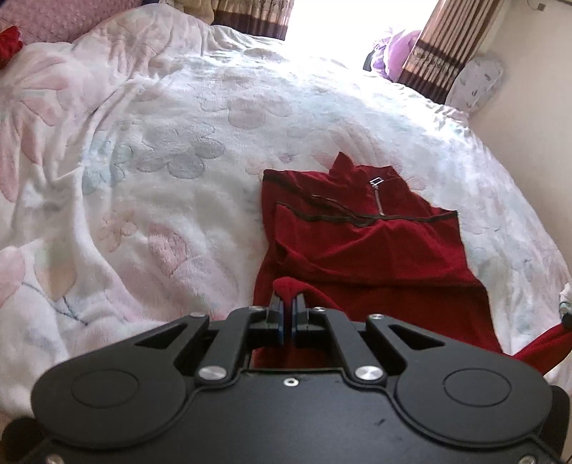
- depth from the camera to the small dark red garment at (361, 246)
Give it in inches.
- 15.1 inches
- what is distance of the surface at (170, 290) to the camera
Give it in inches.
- 11.1 inches
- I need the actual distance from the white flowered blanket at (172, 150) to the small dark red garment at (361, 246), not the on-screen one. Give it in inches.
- 14.4 inches
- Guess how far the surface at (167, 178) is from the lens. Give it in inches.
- 15.4 inches
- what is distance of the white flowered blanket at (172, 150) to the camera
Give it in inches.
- 17.0 inches
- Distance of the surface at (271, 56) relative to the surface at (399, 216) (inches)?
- 36.0 inches
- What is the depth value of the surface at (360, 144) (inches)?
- 24.6 inches
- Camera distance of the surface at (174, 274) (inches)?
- 11.6 inches
